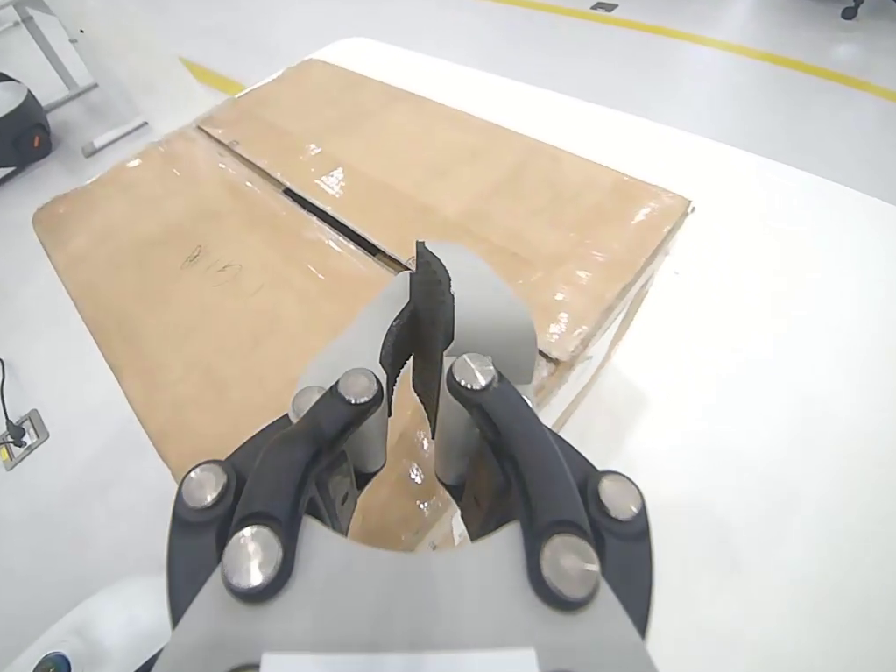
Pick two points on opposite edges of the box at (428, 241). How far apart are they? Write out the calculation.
True span ≈ 32.0 cm
Endpoints: (70, 295), (688, 203)
Apparent span = √((688 − 70)² + (295 − 203)²) = 625 px
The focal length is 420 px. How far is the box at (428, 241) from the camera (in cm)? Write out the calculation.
Distance = focal length × true span / apparent span = 420 × 32.0 / 625 = 21.5 cm
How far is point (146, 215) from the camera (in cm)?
24.5
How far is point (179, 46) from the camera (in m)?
2.42
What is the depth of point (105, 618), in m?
0.49
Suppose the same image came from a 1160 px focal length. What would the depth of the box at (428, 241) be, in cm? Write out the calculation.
Distance = focal length × true span / apparent span = 1160 × 32.0 / 625 = 59.4 cm
